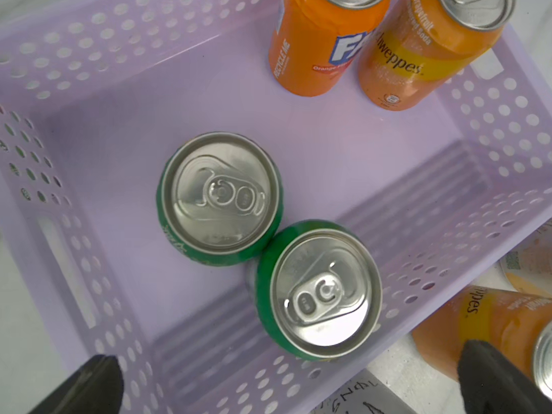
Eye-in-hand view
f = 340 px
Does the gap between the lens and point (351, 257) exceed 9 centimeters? yes
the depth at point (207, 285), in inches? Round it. I'd say 10 inches.
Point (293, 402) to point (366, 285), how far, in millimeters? That's roughly 77 millimeters.
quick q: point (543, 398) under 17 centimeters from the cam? yes
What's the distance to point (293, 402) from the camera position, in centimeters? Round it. 20 centimeters, roughly.
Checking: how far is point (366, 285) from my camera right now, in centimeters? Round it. 17 centimeters, roughly.
